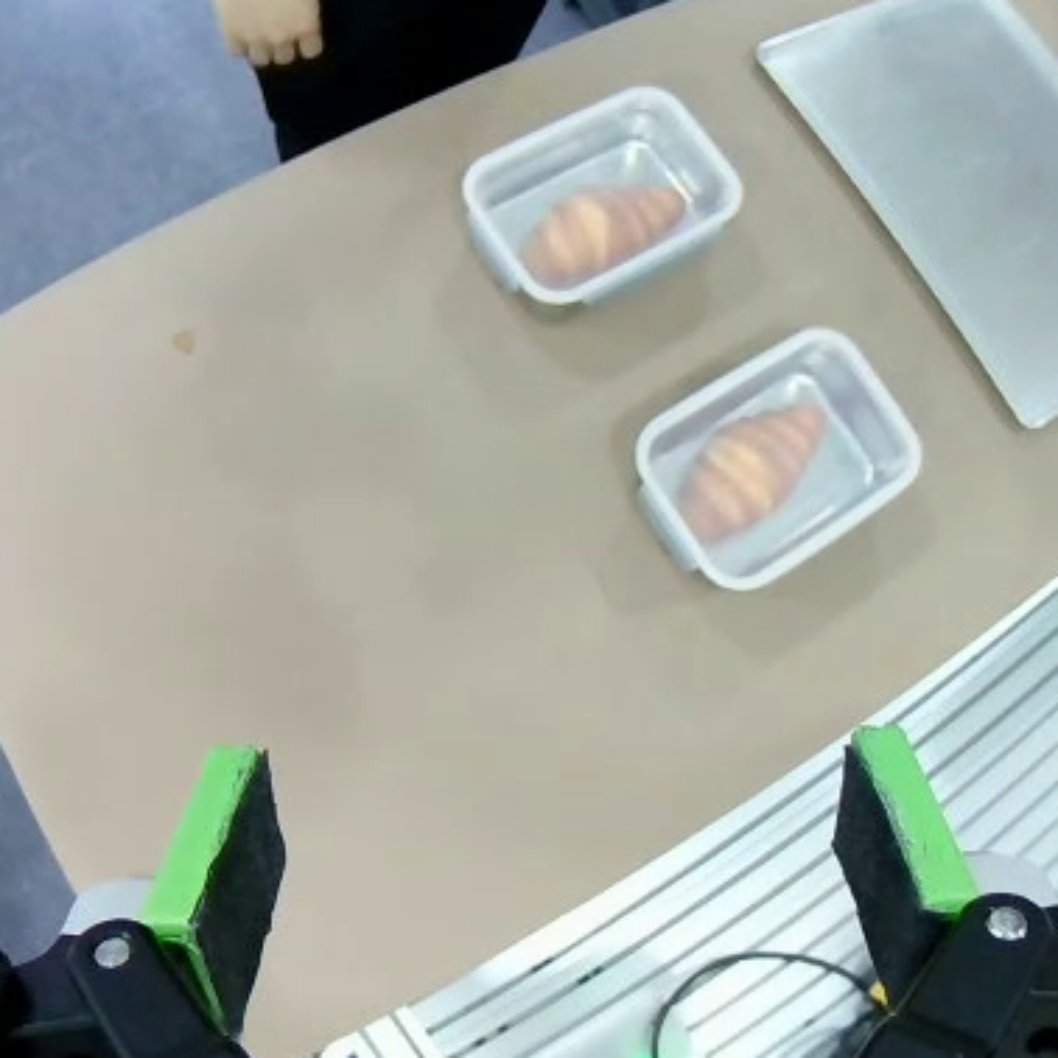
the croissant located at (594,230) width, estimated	59 mm.
